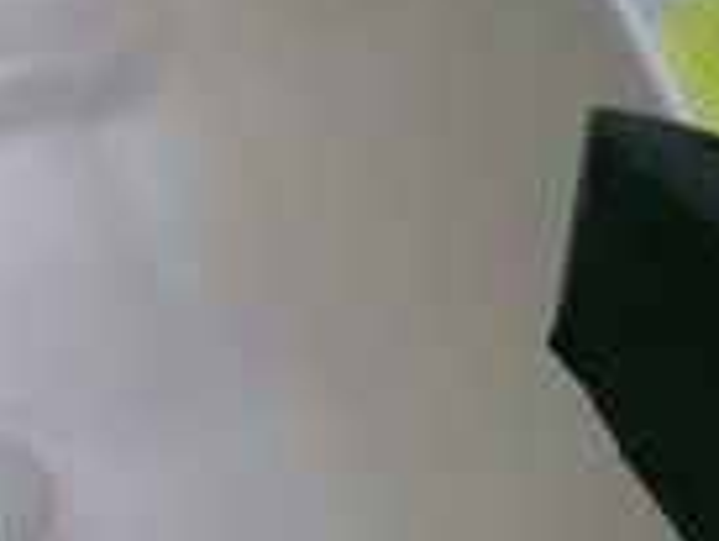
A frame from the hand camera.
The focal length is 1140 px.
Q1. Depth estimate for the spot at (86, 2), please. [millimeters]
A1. 258 millimeters

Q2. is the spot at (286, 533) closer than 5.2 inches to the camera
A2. no

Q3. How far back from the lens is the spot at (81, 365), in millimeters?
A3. 240 millimeters

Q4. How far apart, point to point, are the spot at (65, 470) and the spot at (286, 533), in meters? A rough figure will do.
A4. 0.05 meters

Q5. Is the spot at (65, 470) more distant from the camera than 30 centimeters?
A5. no

